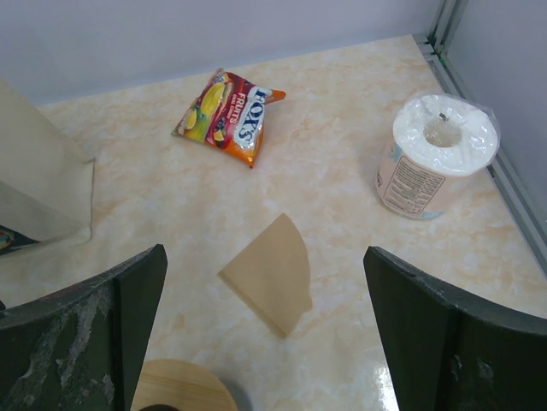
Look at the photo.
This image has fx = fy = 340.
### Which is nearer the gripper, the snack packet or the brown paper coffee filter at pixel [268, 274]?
The brown paper coffee filter.

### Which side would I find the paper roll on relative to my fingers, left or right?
Right.

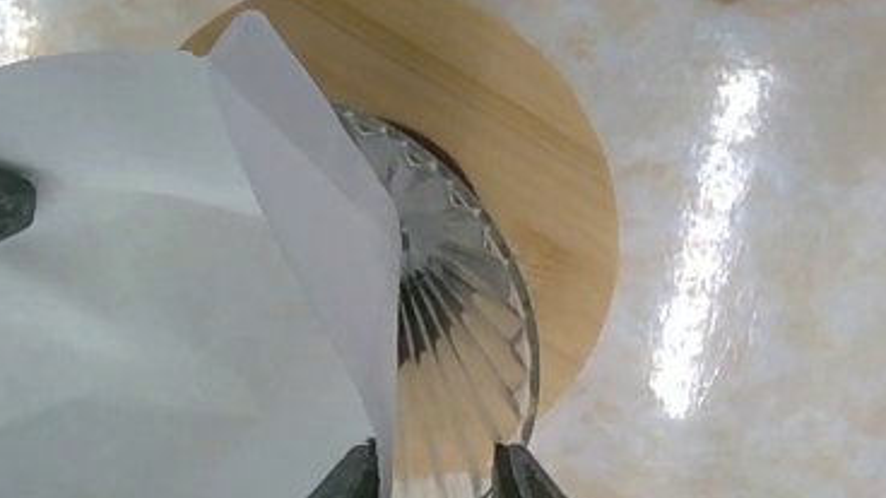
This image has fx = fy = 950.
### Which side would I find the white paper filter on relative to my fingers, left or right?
Left.

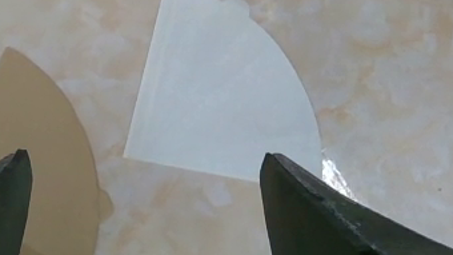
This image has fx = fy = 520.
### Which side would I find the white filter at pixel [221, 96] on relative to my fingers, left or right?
Right.

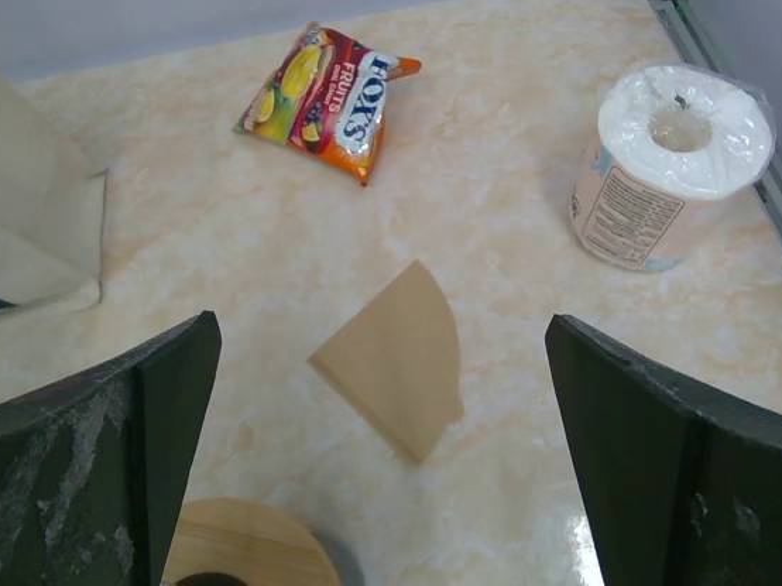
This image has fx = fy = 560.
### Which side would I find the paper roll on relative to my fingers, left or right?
Right.

